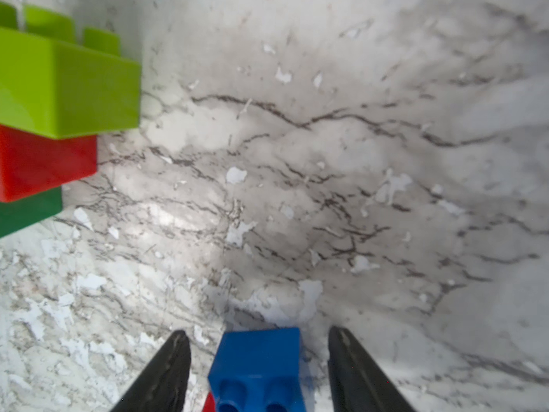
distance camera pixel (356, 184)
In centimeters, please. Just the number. 8.2
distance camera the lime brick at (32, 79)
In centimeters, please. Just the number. 5.1
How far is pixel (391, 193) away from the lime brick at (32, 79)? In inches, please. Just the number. 3.7
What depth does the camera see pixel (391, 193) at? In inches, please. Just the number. 3.2
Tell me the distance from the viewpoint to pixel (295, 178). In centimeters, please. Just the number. 8.4
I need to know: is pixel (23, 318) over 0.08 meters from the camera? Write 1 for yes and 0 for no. 1
